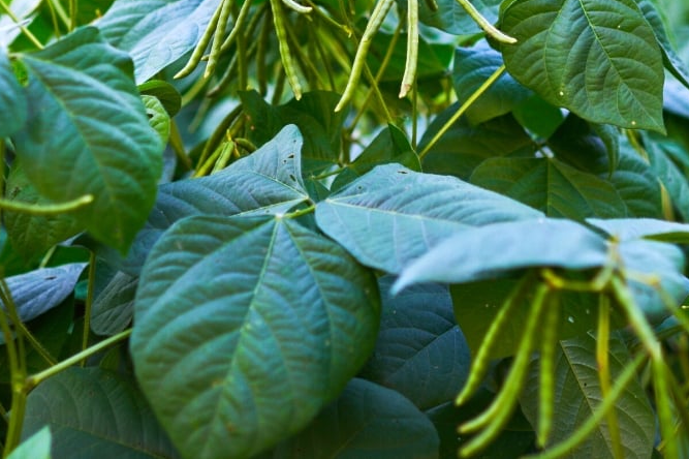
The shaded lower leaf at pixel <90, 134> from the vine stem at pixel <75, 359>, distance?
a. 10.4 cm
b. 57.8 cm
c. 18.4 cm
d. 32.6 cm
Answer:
a
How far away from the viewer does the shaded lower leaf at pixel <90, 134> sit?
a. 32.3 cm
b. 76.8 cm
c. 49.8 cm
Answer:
c
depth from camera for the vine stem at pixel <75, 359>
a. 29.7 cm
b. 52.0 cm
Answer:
b
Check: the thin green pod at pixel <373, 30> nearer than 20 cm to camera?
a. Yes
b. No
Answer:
b
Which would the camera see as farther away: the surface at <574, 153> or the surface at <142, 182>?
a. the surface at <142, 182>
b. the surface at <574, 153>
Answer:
b
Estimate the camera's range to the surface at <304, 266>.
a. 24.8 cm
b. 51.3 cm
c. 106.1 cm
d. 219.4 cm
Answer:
b
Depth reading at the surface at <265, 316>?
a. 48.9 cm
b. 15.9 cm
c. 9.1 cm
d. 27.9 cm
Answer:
a
